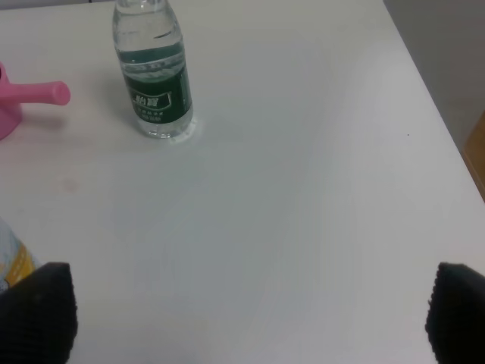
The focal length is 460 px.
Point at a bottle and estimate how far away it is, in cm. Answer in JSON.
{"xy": [147, 34], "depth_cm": 38.9}
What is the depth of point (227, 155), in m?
0.463
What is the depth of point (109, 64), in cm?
55.8
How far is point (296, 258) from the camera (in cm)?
38.9
